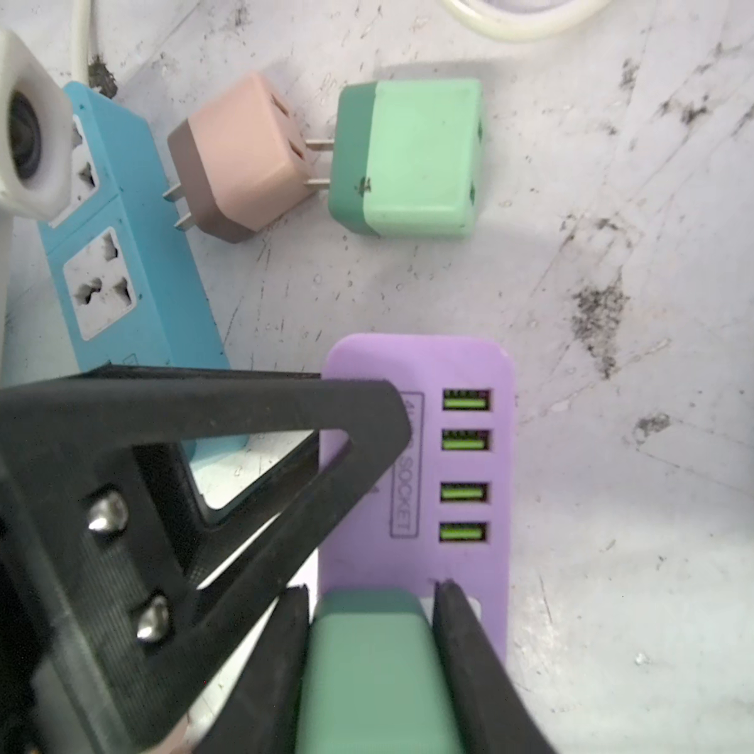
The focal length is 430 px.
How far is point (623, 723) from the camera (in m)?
0.134
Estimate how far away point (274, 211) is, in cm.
16.6
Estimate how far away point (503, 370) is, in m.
0.107
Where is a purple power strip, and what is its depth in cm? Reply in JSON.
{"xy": [384, 548], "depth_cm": 10.5}
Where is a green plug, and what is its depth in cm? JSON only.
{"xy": [409, 127], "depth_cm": 13.0}
